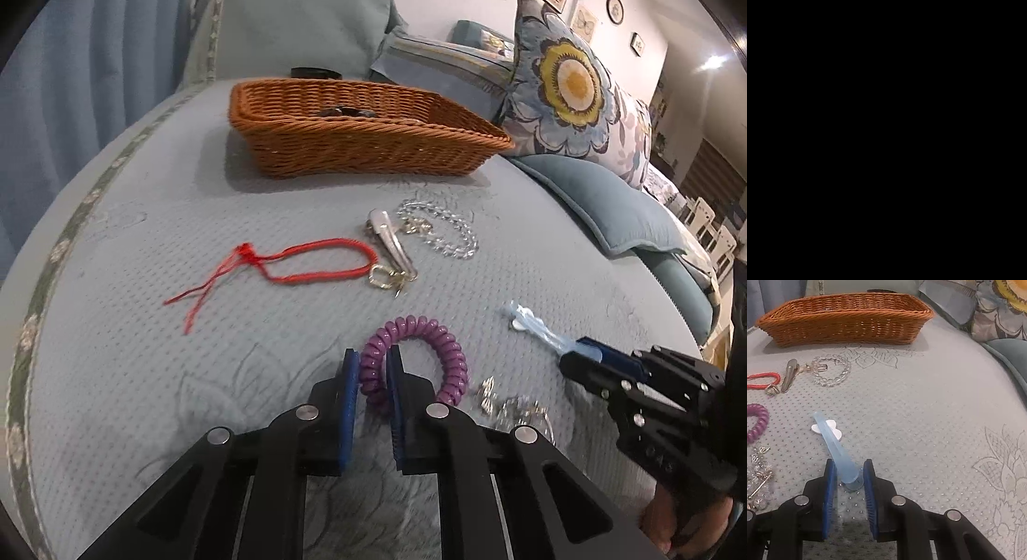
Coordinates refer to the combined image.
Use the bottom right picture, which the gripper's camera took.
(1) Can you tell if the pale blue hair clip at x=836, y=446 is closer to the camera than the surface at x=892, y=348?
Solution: Yes
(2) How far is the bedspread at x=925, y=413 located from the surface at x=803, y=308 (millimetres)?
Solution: Close to 380 mm.
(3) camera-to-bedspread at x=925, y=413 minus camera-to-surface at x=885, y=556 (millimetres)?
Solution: Roughly 85 mm.
